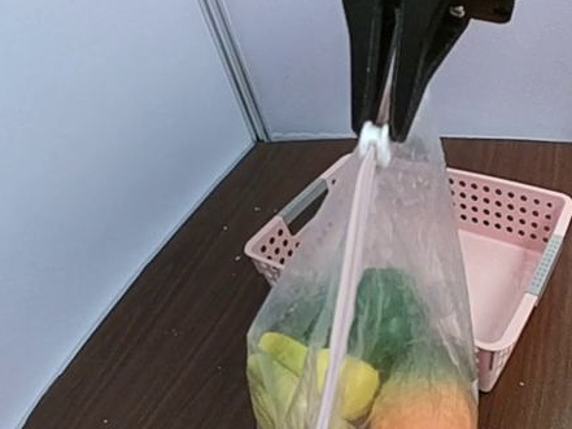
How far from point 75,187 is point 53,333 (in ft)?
0.69

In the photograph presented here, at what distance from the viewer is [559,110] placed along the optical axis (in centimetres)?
61.7

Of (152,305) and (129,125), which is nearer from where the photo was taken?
(152,305)

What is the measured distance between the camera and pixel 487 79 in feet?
2.13

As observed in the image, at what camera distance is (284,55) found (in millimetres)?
801

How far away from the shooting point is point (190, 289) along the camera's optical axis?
0.58m

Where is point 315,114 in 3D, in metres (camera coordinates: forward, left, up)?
(0.850, -0.058, 0.198)

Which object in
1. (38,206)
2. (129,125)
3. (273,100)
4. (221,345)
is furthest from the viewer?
(273,100)

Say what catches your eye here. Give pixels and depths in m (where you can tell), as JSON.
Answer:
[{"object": "zip-top bag", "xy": [429, 257]}, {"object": "small white slider", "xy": [371, 143], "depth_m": 0.142}, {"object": "pink basket", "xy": [520, 209], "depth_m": 0.422}, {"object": "green pepper", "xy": [387, 307]}, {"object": "bench", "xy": [126, 385], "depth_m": 0.471}, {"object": "zipper", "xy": [339, 322]}]

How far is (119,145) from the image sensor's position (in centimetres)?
64.5

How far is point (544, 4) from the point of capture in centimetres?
53.6

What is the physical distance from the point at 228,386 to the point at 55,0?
574mm

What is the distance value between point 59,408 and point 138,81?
1.665 ft

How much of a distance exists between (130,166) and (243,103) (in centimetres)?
31.3

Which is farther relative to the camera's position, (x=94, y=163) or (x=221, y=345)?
(x=94, y=163)

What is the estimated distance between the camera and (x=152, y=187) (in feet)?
2.31

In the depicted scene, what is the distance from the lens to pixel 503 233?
17.77 inches

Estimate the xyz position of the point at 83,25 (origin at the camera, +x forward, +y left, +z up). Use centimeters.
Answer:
(57.3, 30.4, 29.0)
